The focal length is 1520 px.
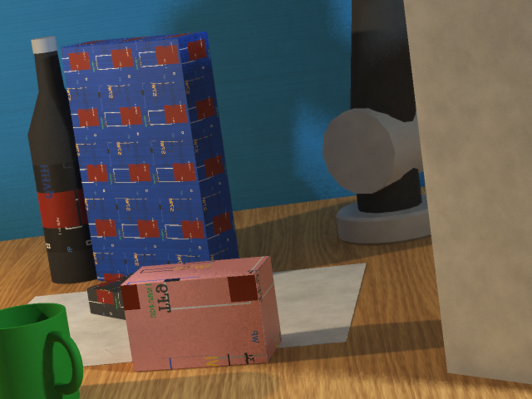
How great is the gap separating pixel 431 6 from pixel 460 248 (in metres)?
0.205

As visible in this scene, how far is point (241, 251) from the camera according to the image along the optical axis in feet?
6.306

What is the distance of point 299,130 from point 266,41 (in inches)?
5.36

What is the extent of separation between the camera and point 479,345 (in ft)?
4.251

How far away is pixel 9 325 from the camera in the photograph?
4.677 feet

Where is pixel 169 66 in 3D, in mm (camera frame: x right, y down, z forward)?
(-109, -151, 1720)

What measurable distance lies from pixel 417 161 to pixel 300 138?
0.347 m

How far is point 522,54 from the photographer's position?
119.8 cm

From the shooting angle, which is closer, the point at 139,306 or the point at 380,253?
the point at 139,306

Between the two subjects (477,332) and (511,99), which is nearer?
(511,99)

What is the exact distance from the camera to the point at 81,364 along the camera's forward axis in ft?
4.402

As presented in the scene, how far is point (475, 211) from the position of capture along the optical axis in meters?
1.265

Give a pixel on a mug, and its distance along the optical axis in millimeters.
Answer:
(38,353), 1356 millimeters

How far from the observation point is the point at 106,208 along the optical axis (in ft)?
5.998

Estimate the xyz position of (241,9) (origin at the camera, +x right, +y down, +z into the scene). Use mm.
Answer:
(-35, -269, 2151)

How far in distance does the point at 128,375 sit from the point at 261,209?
756mm

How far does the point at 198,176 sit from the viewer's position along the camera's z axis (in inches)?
68.24

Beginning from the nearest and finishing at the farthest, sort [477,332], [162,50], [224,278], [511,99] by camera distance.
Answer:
[511,99]
[477,332]
[224,278]
[162,50]
